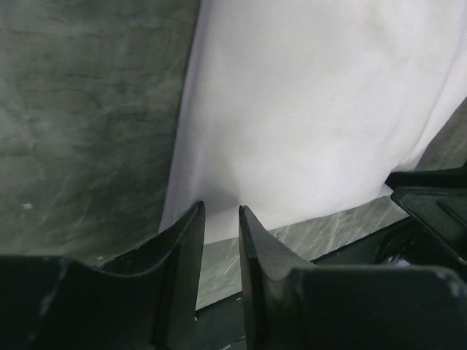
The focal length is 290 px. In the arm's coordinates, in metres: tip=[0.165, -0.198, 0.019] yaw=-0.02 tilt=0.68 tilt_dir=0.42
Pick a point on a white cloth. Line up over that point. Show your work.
White cloth: at (314, 98)
Spot straight below the gripper: (213, 203)
Gap right in the image ~ 0.057 m
Gap up in the image ~ 0.049 m
Image right, in the arm's axes = (cos(yaw), sin(yaw)) = (cos(-0.02), sin(-0.02)) = (1.000, -0.020)
Image up, in the arm's axes = (-sin(yaw), cos(yaw)) = (0.020, 1.000)
Move = gap right * image right + gap up * image up = 0.057 * (1.000, -0.020) + 0.049 * (0.020, 1.000) = (0.058, 0.048) m
New position = tip + move = (0.165, -0.198) + (0.058, 0.048) = (0.223, -0.150) m
Distance to move = sqrt(0.058**2 + 0.048**2) = 0.075 m
Lined up already (within 0.02 m)? 0.075 >= 0.02, so no
